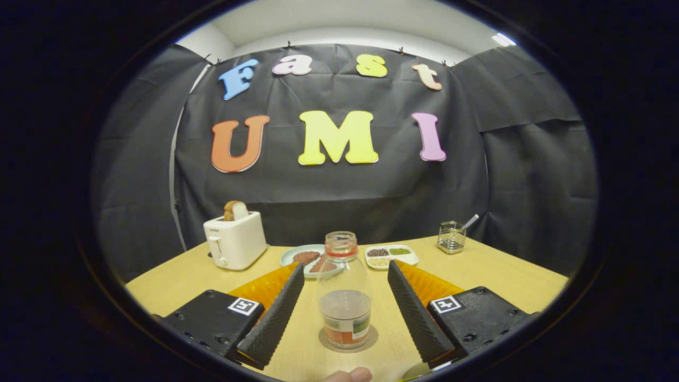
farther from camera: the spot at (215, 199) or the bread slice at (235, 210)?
The spot at (215, 199).
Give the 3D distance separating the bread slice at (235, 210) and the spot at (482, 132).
137.2 centimetres.
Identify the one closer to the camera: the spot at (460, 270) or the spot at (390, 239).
The spot at (460, 270).
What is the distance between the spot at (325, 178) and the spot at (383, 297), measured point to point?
54.3 centimetres.
